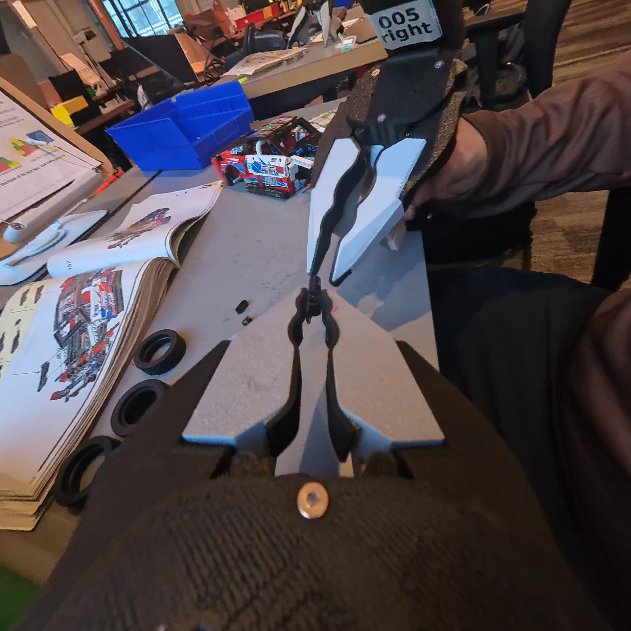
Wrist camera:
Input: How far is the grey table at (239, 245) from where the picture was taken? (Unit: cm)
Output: about 34 centimetres
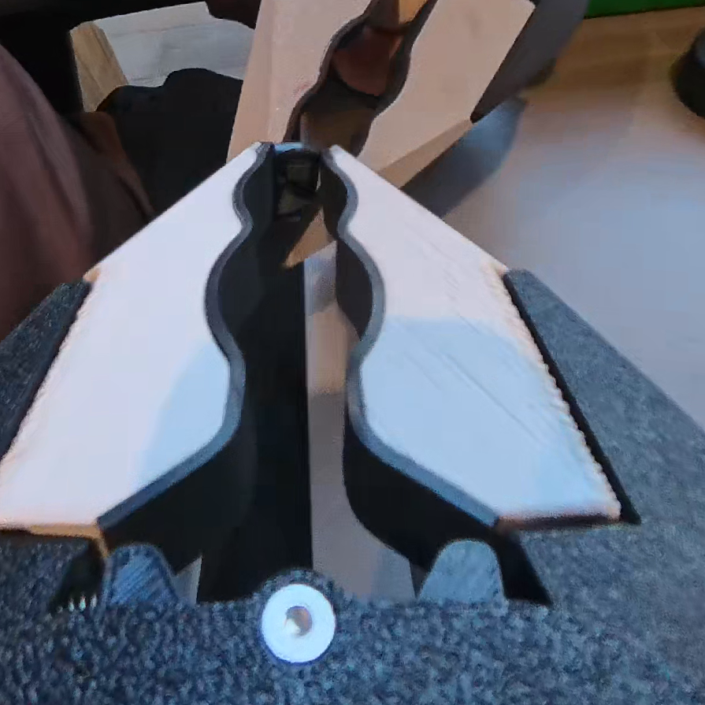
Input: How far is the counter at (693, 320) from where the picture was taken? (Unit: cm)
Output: about 23 centimetres
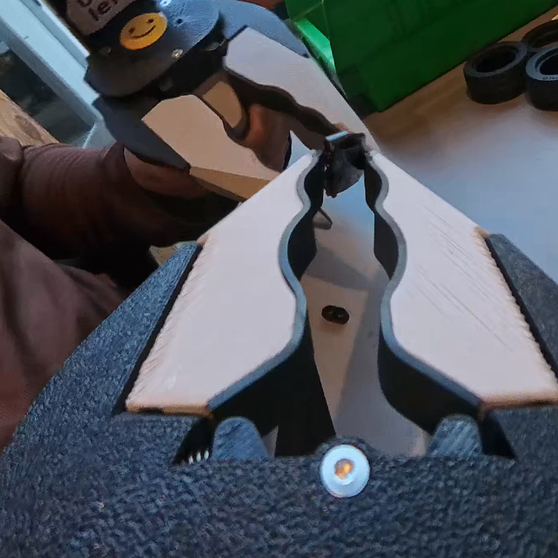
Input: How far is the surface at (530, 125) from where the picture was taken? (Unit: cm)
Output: about 22 centimetres
